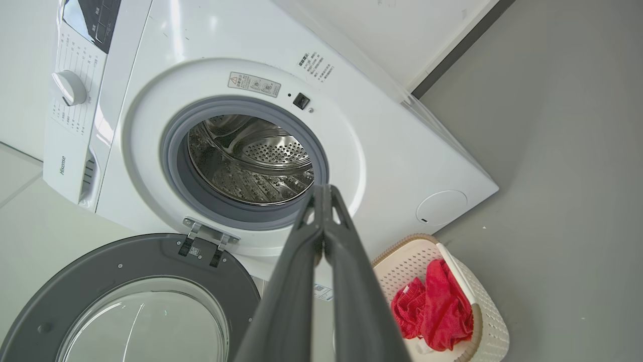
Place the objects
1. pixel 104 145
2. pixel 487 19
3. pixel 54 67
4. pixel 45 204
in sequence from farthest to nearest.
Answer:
pixel 45 204 → pixel 487 19 → pixel 104 145 → pixel 54 67

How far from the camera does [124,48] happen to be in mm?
360

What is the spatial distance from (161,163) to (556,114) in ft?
2.813

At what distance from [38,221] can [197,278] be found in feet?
3.185

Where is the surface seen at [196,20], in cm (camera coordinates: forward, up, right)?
(33.7, 21.8, -16.7)

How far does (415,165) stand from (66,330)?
72.2 cm

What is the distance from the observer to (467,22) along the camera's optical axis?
83.2 cm

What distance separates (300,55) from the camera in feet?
1.194

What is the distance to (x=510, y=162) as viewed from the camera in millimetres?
575

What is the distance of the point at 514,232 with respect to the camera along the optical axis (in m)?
0.500

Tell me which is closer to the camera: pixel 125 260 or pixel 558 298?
pixel 558 298

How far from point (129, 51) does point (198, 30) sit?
117 millimetres

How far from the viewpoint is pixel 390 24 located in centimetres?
84.9

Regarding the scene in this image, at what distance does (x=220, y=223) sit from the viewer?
2.025ft

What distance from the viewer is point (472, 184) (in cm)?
52.2

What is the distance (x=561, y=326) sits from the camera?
0.376 meters

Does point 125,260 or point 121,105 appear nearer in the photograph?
point 121,105

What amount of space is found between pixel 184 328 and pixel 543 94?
0.975 m

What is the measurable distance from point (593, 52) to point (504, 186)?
355mm

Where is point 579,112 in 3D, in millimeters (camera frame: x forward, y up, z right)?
(493, 140, 545)

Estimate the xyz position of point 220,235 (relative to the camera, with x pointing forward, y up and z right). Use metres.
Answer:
(0.635, -0.143, -0.250)

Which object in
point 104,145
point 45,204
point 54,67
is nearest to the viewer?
point 54,67

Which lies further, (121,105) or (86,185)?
(86,185)
